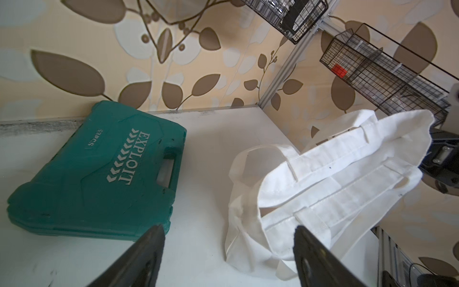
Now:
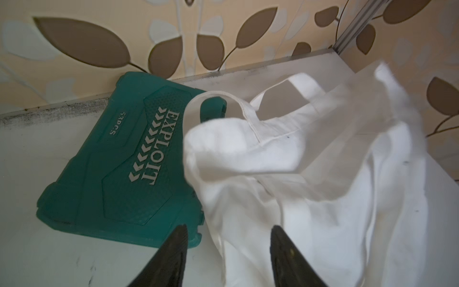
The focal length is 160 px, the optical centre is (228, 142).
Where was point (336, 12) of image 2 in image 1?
[256, 83]
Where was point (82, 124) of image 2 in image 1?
[45, 141]
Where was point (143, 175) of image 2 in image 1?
[120, 177]
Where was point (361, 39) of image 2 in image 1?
[273, 101]
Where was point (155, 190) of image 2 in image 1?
[131, 188]
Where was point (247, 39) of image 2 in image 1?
[200, 90]
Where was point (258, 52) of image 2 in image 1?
[207, 100]
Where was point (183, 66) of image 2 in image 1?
[148, 102]
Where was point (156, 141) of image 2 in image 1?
[131, 153]
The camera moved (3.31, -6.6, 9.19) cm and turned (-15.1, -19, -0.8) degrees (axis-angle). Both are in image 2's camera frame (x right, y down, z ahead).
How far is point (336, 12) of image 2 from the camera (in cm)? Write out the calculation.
In image 1: (256, 83)
Lens distortion: small, but non-square pixels can throw off triangulation
Depth by eye ≈ 47.2 cm
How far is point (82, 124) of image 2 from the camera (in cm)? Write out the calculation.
In image 1: (45, 141)
Lens distortion: small
Corrected for the turn = (45, 141) rotated by (15.1, 19, 0.8) degrees = (133, 101)
Parallax in x = 133 - 82 = 51 px
Pixels from centre = 133 - 228 = -95 px
Depth = (focal length · move right - pixels from centre · move ahead) / parallax = (160 · 3.31 - (-95) · 9.19) / 51 = (529.6 - (-873.05)) / 51 = 1402.65 / 51 = 27.5 cm
